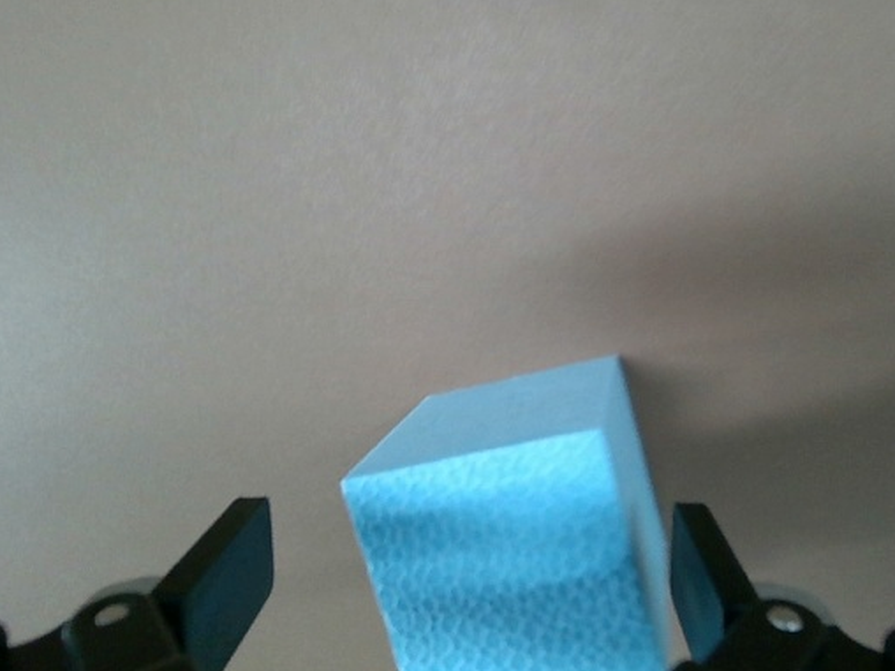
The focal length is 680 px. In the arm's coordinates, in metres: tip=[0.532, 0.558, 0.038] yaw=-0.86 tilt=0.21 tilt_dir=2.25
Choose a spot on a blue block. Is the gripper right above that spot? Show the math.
Blue block: pixel (510, 539)
Spot straight below the gripper: (477, 516)
Gap right in the image ≈ 0.014 m
Gap up in the image ≈ 0.008 m, after correcting for the viewing angle (in raw pixels, the point is below the landing spot)
Image right, in the arm's axes = (cos(yaw), sin(yaw)) = (cos(-0.86), sin(-0.86)) = (0.652, -0.758)
Image up, in the arm's axes = (-sin(yaw), cos(yaw)) = (0.758, 0.652)
Move = gap right * image right + gap up * image up = 0.014 * (0.652, -0.758) + 0.008 * (0.758, 0.652) = (0.015, -0.005) m
New position = tip + move = (0.532, 0.558) + (0.015, -0.005) = (0.547, 0.553) m
Length of the move = sqrt(0.015^2 + (-0.005)^2) = 0.016 m
Lined up (within 0.02 m)? 0.016 < 0.02, so yes
